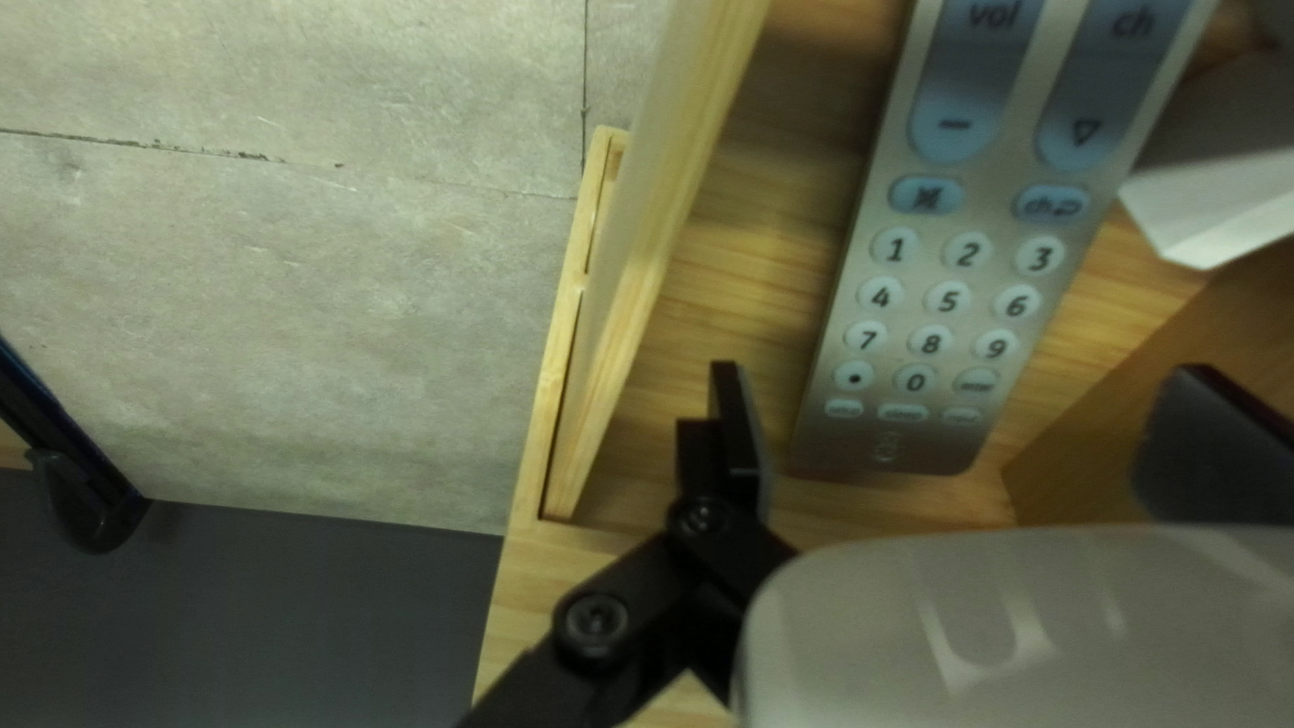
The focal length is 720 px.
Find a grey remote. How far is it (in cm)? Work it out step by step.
Pixel: (922, 309)
Opposite edges: (859, 196), (1083, 259)
Apparent size = √((1083 - 859)² + (259 - 196)²) = 233 px
Physical size ≈ 4.8 cm
Distance = focal length · physical size / apparent size = 720 · 4.8 / 233 = 14.8 cm
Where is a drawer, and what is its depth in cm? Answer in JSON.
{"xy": [660, 257], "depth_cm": 10.7}
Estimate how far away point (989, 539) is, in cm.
8.1
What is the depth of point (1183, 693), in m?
0.064
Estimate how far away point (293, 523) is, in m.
0.524
